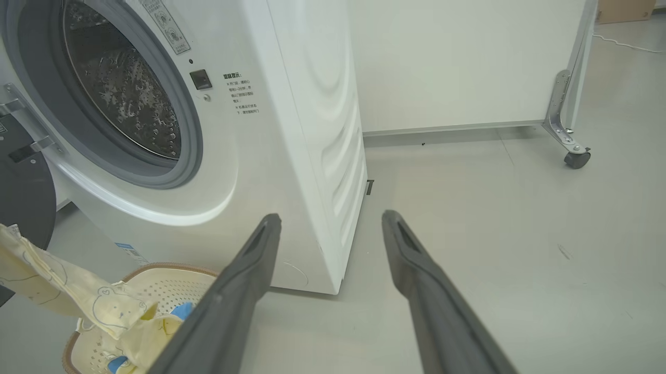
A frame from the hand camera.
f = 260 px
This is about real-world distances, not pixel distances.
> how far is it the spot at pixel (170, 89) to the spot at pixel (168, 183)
20.2 cm
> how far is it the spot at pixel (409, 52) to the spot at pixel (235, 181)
69.6 cm
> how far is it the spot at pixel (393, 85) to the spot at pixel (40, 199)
92.6 cm
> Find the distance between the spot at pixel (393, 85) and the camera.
87.1 cm
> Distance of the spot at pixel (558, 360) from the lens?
39.4 cm
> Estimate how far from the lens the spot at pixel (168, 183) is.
46.7 cm
